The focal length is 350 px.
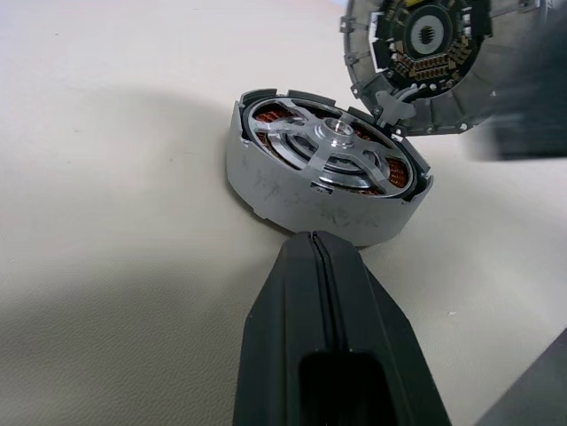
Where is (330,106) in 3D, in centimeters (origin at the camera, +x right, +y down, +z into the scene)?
(2.4, -5.6, 17.8)

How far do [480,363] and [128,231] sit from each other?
0.132 meters

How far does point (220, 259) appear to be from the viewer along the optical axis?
11.9cm

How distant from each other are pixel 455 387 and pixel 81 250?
12.8 cm

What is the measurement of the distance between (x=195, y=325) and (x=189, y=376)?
15 mm

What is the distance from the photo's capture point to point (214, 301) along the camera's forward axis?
0.348 ft

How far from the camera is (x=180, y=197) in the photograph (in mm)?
138

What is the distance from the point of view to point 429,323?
126mm

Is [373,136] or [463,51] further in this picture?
[373,136]

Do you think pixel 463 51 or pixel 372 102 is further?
pixel 372 102

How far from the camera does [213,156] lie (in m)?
0.168

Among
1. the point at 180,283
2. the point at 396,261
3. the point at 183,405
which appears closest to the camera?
the point at 183,405

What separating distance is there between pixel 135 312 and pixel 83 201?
0.052 metres

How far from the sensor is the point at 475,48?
11.9cm

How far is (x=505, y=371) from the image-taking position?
0.400 ft

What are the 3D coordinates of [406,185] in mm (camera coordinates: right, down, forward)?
(51, -12, 144)

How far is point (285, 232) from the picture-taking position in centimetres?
13.9

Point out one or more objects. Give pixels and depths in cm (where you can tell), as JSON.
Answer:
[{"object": "spoked rotor", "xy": [330, 146], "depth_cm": 14.4}, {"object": "counter", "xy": [107, 133]}, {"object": "lid", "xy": [425, 62], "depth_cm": 13.5}, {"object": "motor housing", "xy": [292, 200], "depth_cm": 12.5}]
